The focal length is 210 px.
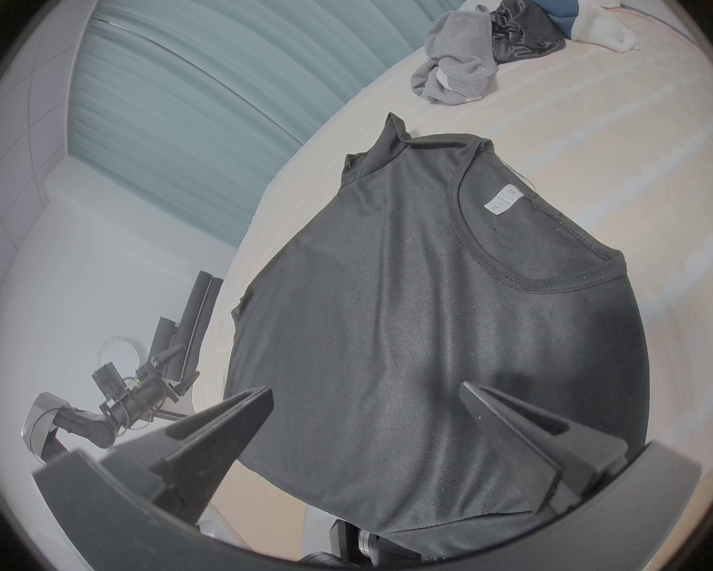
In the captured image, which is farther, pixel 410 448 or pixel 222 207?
pixel 222 207

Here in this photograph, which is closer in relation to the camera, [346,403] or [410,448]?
[410,448]

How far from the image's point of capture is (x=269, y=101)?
1.073 metres

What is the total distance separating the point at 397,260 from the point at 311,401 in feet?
0.597

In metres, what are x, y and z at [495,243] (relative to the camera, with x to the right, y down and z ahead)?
(0.110, -0.033, 0.143)

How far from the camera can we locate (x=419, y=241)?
199 mm

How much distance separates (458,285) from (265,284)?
1.347ft

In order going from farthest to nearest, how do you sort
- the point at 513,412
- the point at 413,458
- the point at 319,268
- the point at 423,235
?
the point at 319,268 → the point at 423,235 → the point at 413,458 → the point at 513,412

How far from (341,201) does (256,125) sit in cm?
153.2

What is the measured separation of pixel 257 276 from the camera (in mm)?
503

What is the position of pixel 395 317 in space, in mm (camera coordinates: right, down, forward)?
(35, 29, 186)

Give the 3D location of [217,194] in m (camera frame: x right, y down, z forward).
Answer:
(-1.388, -0.898, 1.749)

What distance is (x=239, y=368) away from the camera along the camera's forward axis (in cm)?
38.3

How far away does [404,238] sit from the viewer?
0.215m

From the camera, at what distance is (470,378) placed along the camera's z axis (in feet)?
0.395

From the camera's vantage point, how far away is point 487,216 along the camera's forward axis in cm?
15.6

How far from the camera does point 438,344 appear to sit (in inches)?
5.74

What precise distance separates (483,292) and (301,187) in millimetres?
612

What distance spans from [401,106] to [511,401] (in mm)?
555

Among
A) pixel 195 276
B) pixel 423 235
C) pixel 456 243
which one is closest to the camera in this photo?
pixel 456 243

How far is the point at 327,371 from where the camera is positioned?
0.710 ft

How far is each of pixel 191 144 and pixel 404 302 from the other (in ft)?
7.054

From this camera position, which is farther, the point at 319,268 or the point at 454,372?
the point at 319,268
